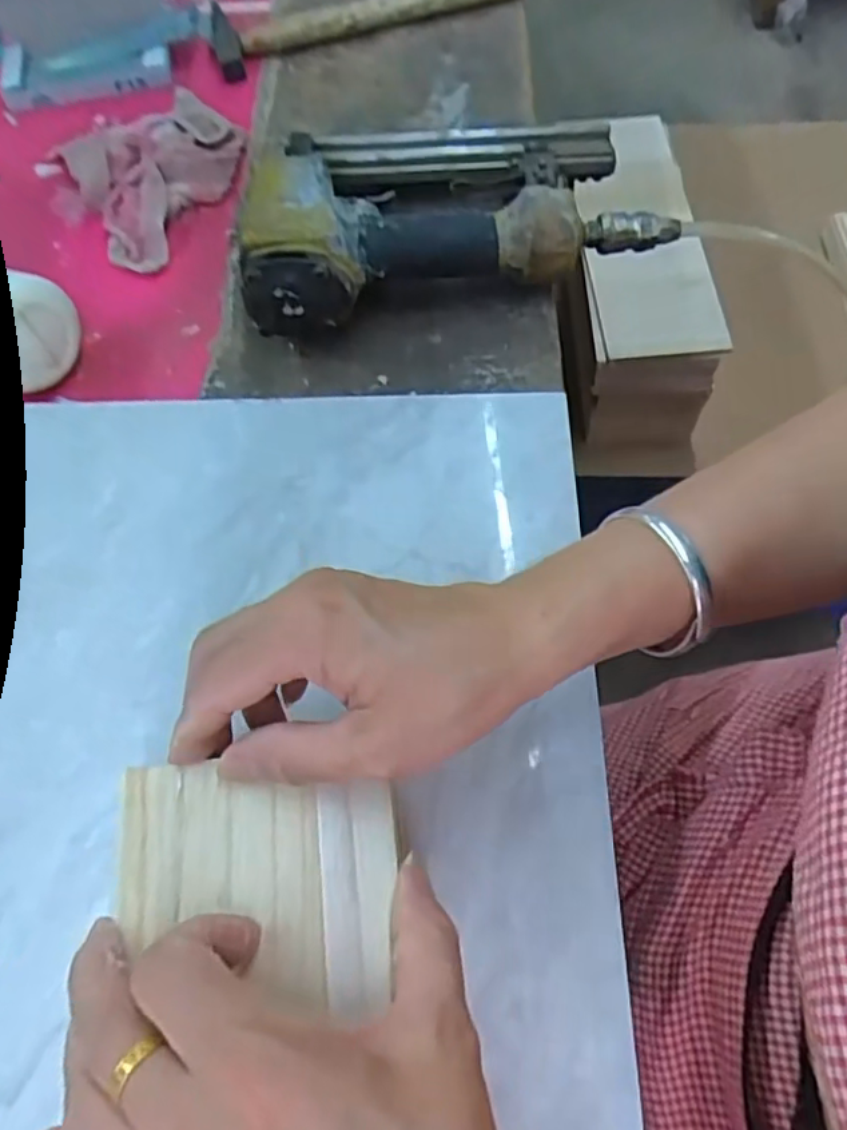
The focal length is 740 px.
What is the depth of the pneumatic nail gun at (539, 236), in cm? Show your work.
Opposite edges: (250, 320), (676, 219)
Actual span ≈ 26.7 cm
Apparent span = sqrt((676 - 250)^2 + (320 - 219)^2) = 438 px
Distance from the camera = focal length * actual span / apparent span = 740 * 26.7 / 438 = 45.1 cm
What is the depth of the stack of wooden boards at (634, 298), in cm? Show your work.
Opposite edges: (627, 118), (657, 474)
Actual span ≈ 33.9 cm
Apparent span = sqrt((657 - 627)^2 + (474 - 118)^2) = 357 px
Distance from the camera = focal length * actual span / apparent span = 740 * 33.9 / 357 = 70.3 cm
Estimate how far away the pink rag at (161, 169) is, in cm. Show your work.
Opposite edges: (231, 122), (110, 262)
Actual span ≈ 12.5 cm
Apparent span = sqrt((231 - 110)^2 + (262 - 122)^2) = 185 px
Distance from the camera = focal length * actual span / apparent span = 740 * 12.5 / 185 = 50.0 cm
